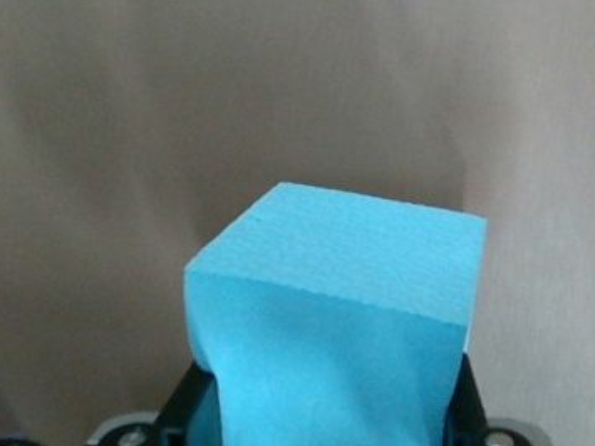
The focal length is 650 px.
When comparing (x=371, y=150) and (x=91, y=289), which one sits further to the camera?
(x=91, y=289)

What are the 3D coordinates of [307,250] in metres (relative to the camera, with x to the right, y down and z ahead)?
(0.003, 0.006, 0.145)

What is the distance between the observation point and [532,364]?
0.199m

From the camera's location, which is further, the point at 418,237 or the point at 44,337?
the point at 44,337

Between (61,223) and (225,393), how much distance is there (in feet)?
0.316

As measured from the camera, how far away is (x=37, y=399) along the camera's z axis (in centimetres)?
23.3

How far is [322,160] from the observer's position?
0.627ft

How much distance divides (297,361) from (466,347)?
0.232 ft

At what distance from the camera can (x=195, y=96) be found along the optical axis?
0.629 feet

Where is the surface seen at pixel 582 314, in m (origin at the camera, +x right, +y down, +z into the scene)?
(0.087, 0.028, 0.192)

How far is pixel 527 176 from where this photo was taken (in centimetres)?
18.2

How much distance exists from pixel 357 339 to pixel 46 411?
147 mm

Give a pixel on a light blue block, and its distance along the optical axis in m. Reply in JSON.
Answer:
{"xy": [337, 321], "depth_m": 0.129}

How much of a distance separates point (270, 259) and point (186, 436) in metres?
0.038

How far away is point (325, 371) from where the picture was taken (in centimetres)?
13.3

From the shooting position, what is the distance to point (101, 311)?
219 millimetres

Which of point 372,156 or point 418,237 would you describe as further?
point 372,156

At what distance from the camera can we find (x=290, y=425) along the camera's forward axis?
0.461 feet
